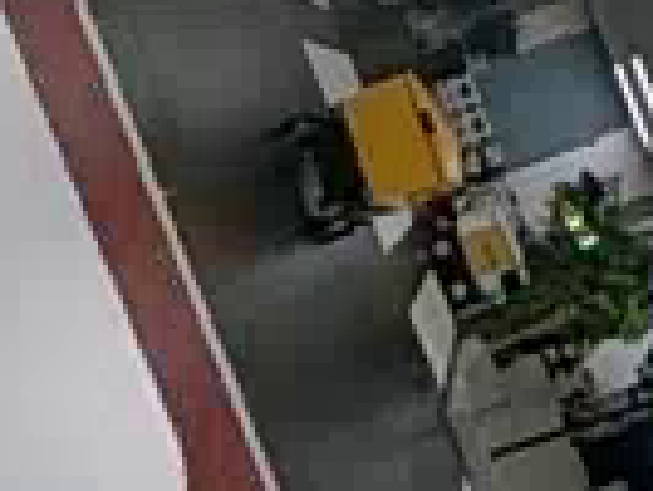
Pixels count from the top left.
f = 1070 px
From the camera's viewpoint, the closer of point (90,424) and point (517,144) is point (90,424).
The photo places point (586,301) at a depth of 9.04 m.
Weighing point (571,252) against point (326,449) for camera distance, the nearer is point (326,449).
